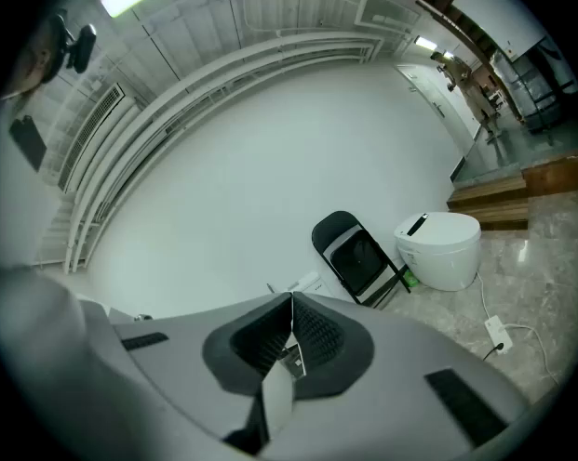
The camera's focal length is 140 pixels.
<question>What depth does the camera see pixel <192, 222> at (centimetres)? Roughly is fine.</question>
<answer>117 cm</answer>
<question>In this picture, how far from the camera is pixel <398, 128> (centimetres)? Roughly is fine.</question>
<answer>121 cm</answer>
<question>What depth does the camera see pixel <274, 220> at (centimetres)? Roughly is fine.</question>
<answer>118 cm</answer>
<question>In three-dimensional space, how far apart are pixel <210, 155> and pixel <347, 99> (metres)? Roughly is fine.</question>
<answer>1.68 m</answer>
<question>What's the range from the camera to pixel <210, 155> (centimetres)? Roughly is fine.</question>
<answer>118 cm</answer>
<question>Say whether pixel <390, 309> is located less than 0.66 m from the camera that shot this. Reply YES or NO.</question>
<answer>NO</answer>
